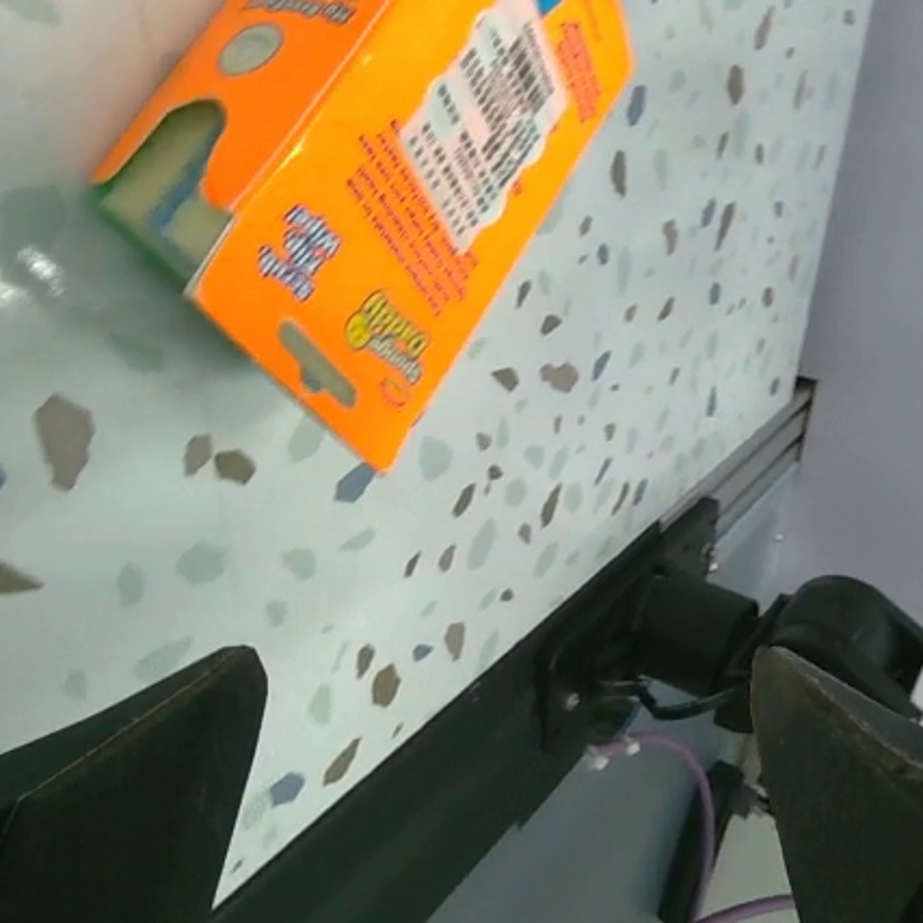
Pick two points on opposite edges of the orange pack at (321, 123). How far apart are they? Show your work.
Physical size ≈ 8.1 cm
Endpoints: (195, 44), (521, 248)
Size in pixels = √((521 − 195)² + (248 − 44)²) = 385 px
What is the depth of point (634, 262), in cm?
36.7
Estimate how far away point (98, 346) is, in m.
0.176
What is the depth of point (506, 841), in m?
0.447
